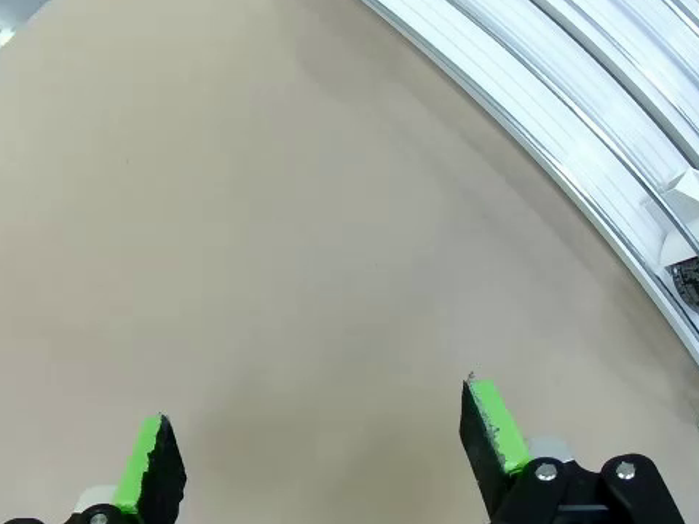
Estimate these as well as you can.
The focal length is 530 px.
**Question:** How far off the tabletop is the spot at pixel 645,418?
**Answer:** 0 mm

